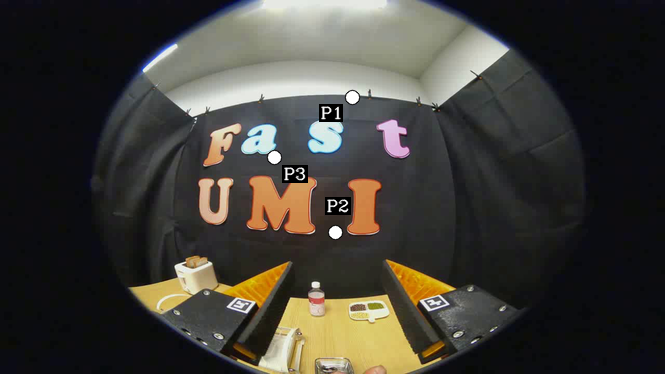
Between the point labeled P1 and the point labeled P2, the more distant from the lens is the point labeled P1.
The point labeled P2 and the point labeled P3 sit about 526 mm from each other.
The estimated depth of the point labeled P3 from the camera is 828 mm.
